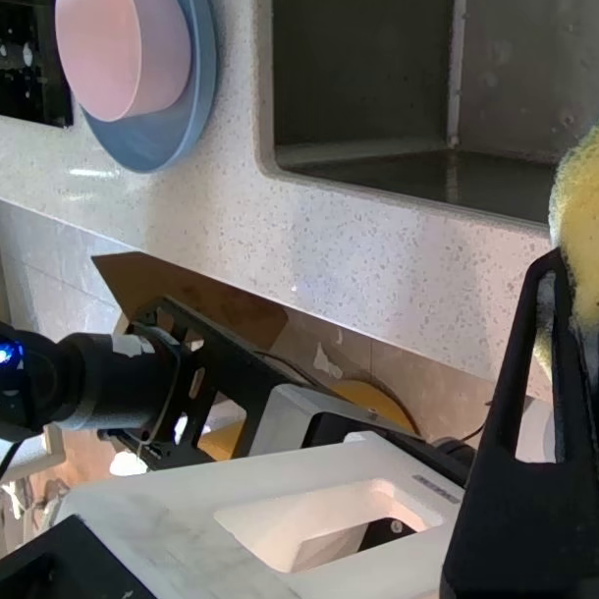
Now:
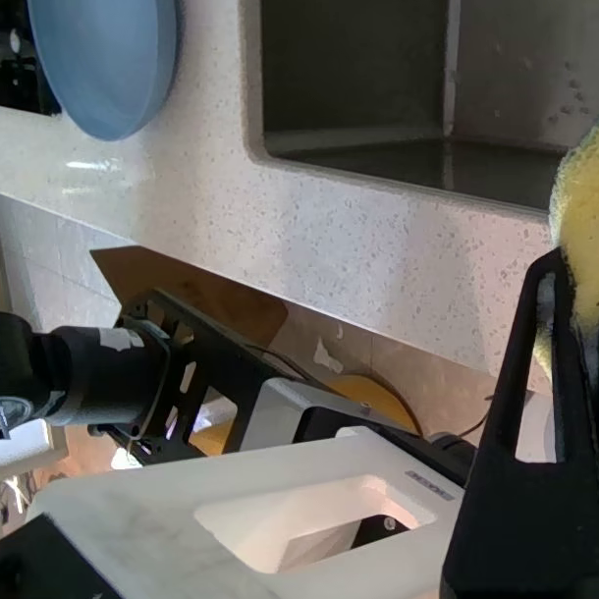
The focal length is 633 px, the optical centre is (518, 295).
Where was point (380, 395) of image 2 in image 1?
[380, 400]
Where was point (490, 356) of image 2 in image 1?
[495, 364]
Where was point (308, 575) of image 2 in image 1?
[321, 576]
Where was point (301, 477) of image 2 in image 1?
[313, 482]
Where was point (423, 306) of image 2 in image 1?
[431, 316]
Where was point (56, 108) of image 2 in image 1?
[67, 119]
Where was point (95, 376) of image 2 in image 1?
[108, 382]
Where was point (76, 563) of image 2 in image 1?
[106, 564]
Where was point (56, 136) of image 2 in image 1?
[67, 147]
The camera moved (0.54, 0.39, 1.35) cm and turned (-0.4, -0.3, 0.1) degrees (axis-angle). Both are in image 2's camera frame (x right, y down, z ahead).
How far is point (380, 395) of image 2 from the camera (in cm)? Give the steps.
Same point in image 1: (380, 400)
Lens distortion: small
Without the rotation = (380, 400) rotated by (0.4, 0.3, -0.1) degrees = (384, 396)
Parallax in x = 384 - 380 = 4 px, too small to triangulate
Depth ≈ 177.6 cm
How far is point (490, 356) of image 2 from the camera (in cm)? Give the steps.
Same point in image 1: (495, 364)
Lens distortion: small
Without the rotation = (495, 364) rotated by (0.4, 0.3, -0.1) degrees = (498, 360)
Parallax in x = 498 - 490 = 8 px, too small to triangulate
Depth ≈ 38.0 cm
